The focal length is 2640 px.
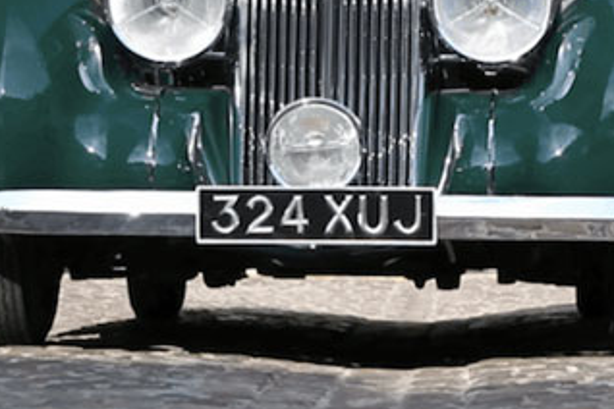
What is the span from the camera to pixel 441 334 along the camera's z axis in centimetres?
954

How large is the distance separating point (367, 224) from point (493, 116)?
571 millimetres

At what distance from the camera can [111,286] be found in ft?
39.9

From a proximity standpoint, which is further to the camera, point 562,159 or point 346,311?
point 346,311

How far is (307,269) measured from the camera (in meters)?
7.47

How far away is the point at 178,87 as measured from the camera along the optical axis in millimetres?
7491

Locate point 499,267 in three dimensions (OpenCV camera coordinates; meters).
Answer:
(0.56, 0.18, 7.68)

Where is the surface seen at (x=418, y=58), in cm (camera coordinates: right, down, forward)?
(31, -41, 733)

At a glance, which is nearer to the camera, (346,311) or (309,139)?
(309,139)

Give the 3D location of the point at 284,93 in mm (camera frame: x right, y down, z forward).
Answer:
(-62, -310, 7363)

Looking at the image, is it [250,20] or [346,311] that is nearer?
[250,20]

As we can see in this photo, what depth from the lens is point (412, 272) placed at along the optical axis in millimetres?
7625

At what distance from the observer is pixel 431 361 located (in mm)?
8181

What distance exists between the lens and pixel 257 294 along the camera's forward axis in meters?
12.1

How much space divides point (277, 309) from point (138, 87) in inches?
136

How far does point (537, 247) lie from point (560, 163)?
40cm

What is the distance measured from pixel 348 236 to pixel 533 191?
2.03ft

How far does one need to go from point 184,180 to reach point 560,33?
1140 mm

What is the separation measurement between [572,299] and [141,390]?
18.6 feet

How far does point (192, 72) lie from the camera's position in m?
7.55

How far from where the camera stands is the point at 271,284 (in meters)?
13.0
